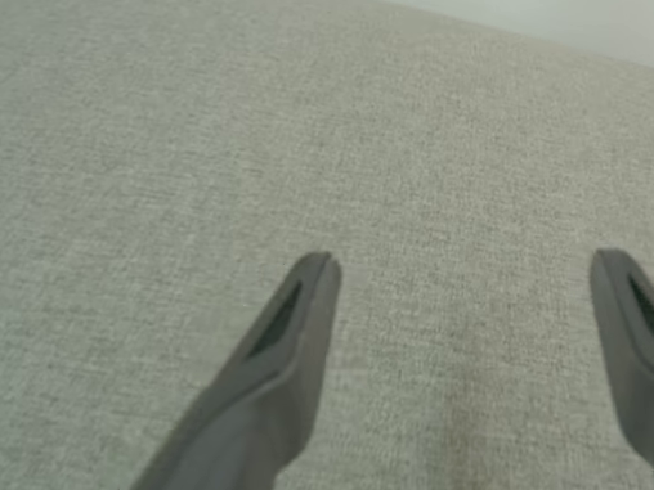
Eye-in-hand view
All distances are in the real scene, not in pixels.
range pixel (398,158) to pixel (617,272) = 13.2 cm
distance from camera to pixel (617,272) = 8.9 cm
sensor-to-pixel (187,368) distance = 15.6 cm
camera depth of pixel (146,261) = 17.8 cm
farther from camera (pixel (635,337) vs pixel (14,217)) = pixel (14,217)
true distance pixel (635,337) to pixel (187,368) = 10.7 cm
